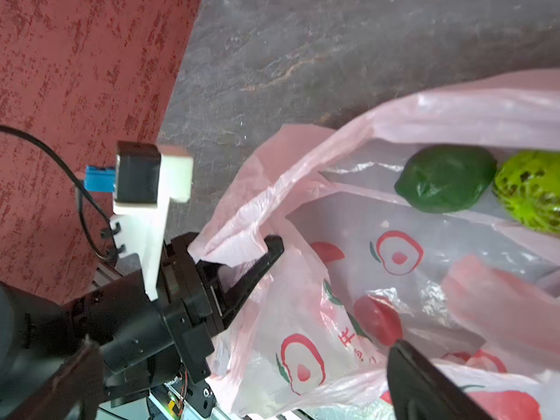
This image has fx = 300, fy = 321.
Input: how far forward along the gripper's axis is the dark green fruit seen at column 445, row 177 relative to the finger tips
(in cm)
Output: 20.2 cm.
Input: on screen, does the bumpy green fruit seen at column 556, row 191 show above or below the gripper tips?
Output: Above.
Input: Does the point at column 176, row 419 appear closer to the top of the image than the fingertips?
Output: No.
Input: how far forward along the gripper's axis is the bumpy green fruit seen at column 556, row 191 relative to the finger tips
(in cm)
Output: 14.3 cm.
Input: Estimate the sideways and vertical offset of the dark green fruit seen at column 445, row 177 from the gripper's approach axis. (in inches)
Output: Right by 7.9 in; down by 1.4 in.
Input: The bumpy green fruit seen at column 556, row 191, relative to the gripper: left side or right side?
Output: Right.
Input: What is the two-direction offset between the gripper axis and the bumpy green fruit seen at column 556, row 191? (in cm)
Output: Right by 24.7 cm; down by 2.1 cm.
